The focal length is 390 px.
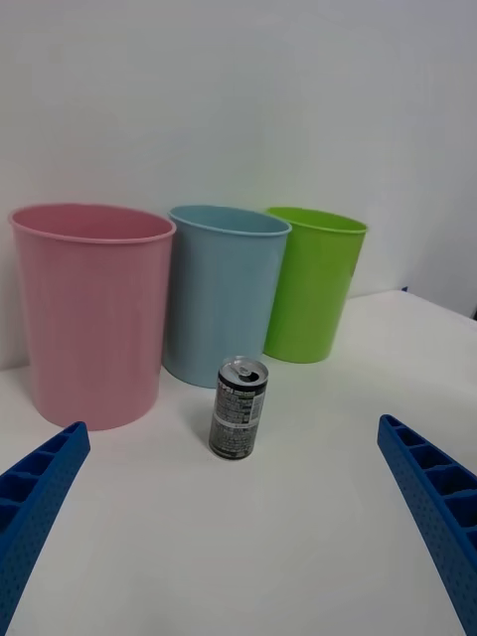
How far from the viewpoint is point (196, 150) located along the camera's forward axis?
0.538 meters

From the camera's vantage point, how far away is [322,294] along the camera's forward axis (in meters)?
0.586

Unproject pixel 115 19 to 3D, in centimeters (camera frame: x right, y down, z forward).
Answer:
(-13.1, -32.6, 41.9)

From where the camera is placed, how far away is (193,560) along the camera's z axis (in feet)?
1.032

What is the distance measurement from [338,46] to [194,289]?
1.474 ft

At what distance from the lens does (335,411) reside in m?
0.530

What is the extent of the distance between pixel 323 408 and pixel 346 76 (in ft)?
1.737

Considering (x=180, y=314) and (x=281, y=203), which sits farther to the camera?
(x=281, y=203)

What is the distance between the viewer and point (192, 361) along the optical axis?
53.3cm

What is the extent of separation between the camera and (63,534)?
323 mm

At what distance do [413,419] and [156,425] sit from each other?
1.122 ft

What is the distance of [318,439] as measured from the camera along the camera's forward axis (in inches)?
18.55

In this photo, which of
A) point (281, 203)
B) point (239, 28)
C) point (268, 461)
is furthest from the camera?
point (281, 203)

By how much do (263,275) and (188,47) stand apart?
0.964ft

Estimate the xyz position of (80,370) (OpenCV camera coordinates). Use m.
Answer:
(-0.161, 0.052, 0.403)

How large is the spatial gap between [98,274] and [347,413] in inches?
14.40

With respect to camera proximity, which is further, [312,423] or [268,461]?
[312,423]

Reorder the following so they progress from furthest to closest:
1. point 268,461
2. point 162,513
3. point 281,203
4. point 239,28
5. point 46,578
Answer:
point 281,203, point 239,28, point 268,461, point 162,513, point 46,578

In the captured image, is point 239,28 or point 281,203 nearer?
point 239,28

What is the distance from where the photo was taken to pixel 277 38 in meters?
0.534

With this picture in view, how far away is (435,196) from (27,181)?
894mm

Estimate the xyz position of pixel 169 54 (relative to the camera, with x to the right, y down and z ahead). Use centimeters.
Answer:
(-8.1, -31.9, 46.4)

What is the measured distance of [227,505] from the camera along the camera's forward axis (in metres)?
0.369
